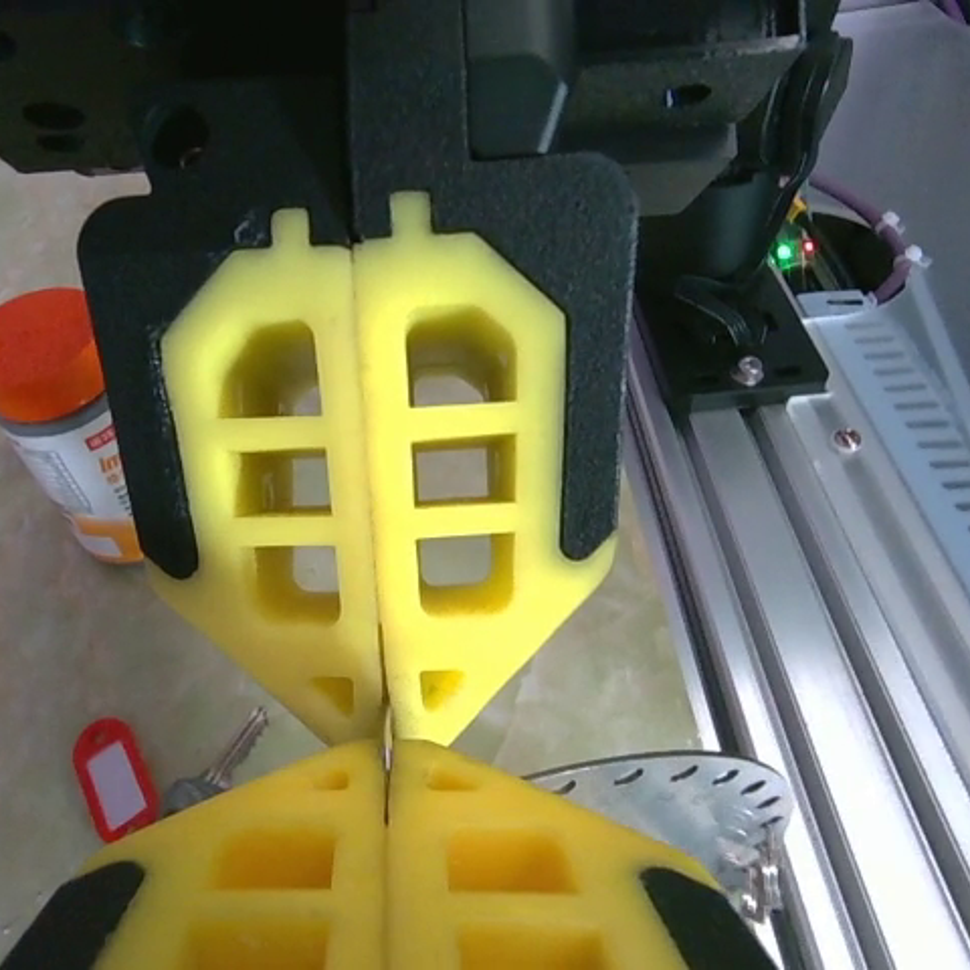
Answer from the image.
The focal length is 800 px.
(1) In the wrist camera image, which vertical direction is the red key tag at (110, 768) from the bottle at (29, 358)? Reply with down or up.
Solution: Down.
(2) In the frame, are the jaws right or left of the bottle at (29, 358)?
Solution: Right.
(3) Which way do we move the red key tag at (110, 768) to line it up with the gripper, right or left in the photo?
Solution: Right.
